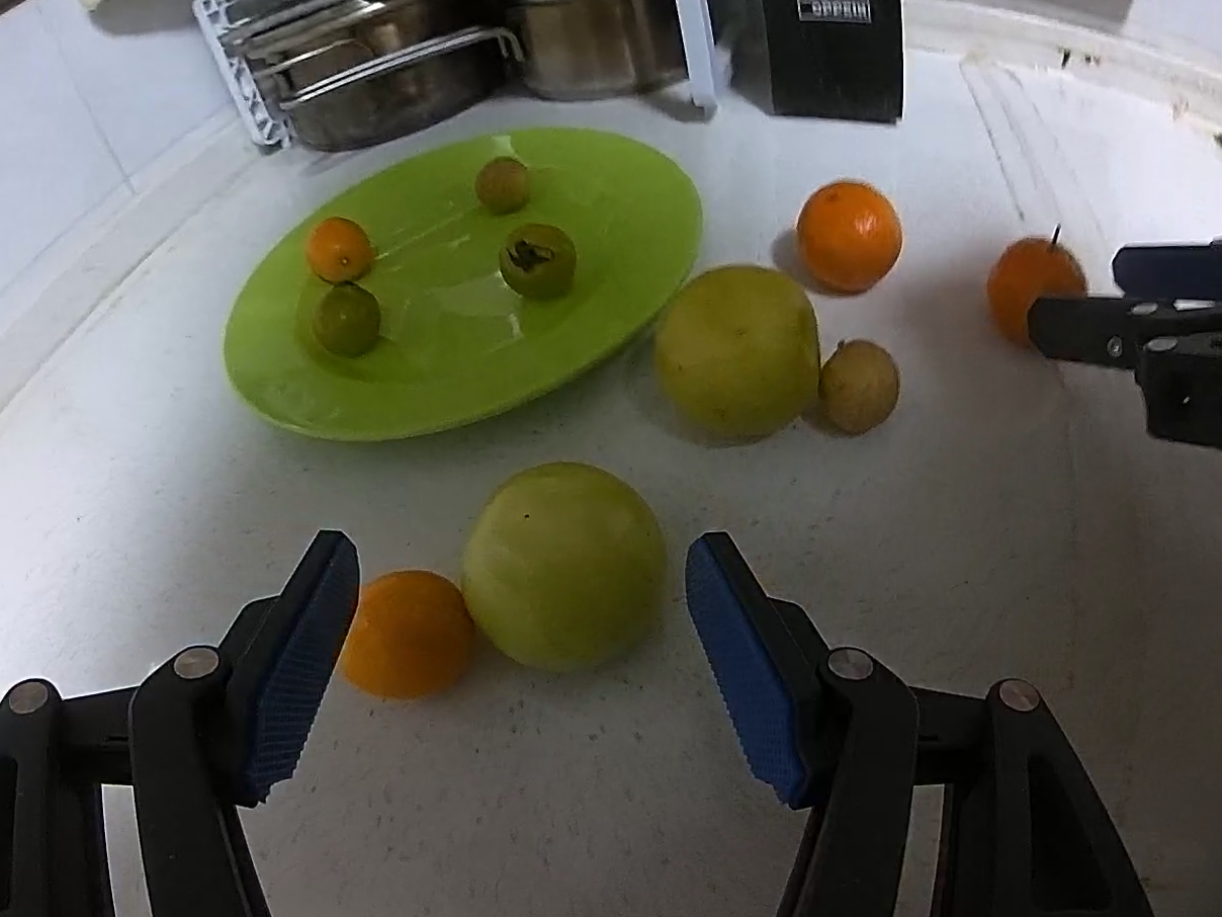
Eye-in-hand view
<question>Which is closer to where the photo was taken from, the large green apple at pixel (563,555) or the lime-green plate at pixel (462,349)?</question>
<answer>The large green apple is closer to the camera.</answer>
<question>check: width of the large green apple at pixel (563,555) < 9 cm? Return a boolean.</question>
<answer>True</answer>
